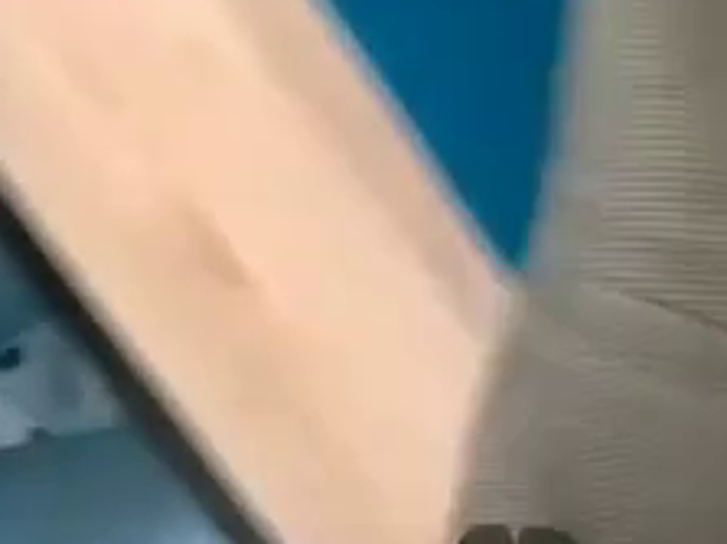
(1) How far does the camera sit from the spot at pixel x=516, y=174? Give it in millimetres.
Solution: approx. 159 millimetres
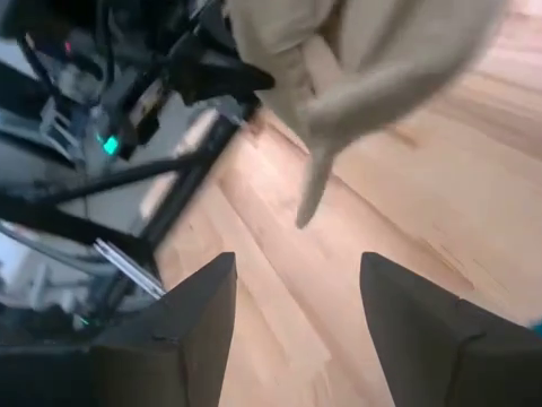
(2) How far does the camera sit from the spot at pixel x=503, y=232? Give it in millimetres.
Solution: approx. 296 millimetres
